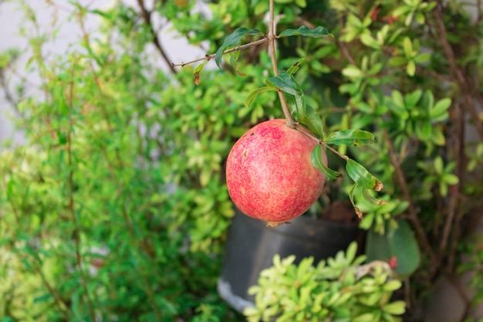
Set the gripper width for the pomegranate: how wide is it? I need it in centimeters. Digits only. 9.3
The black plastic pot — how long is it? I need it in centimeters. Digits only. 23.5
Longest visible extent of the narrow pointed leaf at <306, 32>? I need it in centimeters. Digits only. 4.9
